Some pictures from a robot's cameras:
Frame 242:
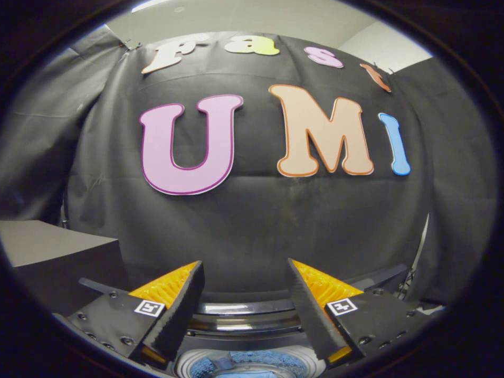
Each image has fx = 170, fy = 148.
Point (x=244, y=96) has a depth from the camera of 42.6 centimetres.
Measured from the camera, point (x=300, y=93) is 44.0 centimetres away.
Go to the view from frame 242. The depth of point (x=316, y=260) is 40.6 centimetres.
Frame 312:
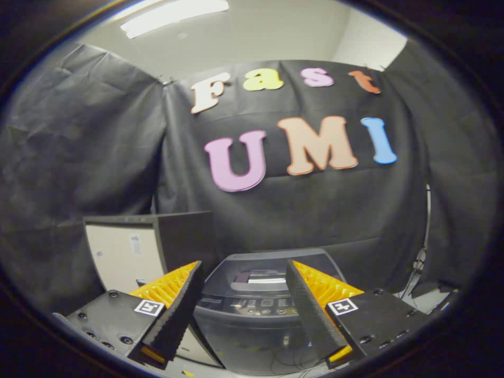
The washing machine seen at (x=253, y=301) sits 31.1 centimetres from the camera.
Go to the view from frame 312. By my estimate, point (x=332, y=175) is 70.8 centimetres from the camera.
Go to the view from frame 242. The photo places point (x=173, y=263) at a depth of 36.9 centimetres.
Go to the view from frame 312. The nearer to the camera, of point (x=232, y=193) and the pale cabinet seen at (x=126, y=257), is the pale cabinet seen at (x=126, y=257).
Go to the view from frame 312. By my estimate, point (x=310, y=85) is 77.8 centimetres from the camera.
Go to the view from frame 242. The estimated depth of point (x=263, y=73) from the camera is 44.5 centimetres.
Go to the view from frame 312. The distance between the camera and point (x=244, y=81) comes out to 84.0 centimetres.
